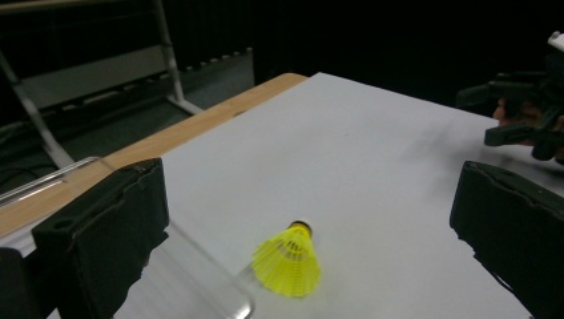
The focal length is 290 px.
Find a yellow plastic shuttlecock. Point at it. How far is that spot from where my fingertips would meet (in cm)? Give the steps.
Where the fingertips would meet: at (306, 178), depth ≈ 11.4 cm
Yellow plastic shuttlecock: at (285, 265), depth ≈ 29.0 cm
Forward = object depth - fingertip depth = 29.0 - 11.4 = 17.6 cm
Right of the fingertips ≈ -0.6 cm
Down from the fingertips ≈ 9.9 cm
Distance = sqrt(forward^2 + right^2 + down^2) = sqrt(17.6^2 + (-0.6)^2 + 9.9^2) = 20.2 cm
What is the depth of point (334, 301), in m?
0.267
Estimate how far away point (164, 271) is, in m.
0.290
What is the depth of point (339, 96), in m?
0.606
